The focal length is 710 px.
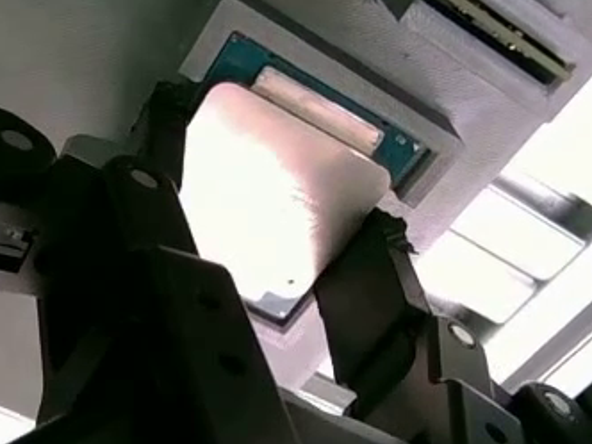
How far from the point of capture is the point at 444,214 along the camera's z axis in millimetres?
170

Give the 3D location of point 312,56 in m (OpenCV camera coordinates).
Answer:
(0.003, -0.031, 0.136)

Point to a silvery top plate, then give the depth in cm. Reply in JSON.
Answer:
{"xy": [273, 211], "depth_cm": 14.7}

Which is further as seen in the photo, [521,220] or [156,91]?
[521,220]

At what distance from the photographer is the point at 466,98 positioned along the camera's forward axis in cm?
15.5

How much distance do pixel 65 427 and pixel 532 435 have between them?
70 millimetres

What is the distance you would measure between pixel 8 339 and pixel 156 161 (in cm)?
9.3

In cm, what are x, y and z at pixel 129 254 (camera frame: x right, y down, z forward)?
(-2.2, 0.4, 9.0)

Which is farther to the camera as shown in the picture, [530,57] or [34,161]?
[530,57]

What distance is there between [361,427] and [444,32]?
69 mm

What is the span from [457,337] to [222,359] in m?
0.05

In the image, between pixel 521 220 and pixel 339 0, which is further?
pixel 521 220

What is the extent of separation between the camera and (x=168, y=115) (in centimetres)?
13.2

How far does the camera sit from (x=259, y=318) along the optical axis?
16.4 centimetres

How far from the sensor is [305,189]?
0.14m

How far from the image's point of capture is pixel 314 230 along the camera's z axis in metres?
0.15

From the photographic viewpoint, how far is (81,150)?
0.12 metres

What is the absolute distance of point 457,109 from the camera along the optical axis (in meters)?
0.16
